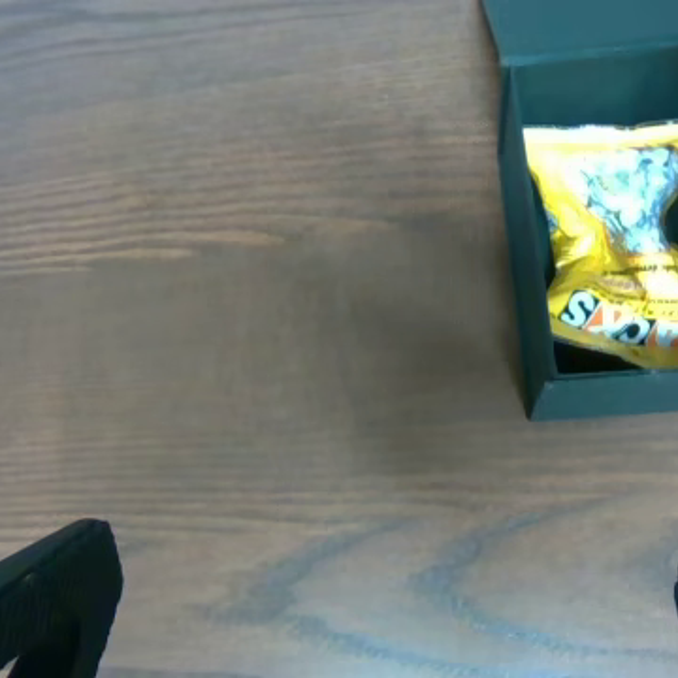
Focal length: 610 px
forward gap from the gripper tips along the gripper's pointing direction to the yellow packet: 21.6 cm
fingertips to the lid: 10.6 cm right; 8.0 cm up; 40.5 cm forward
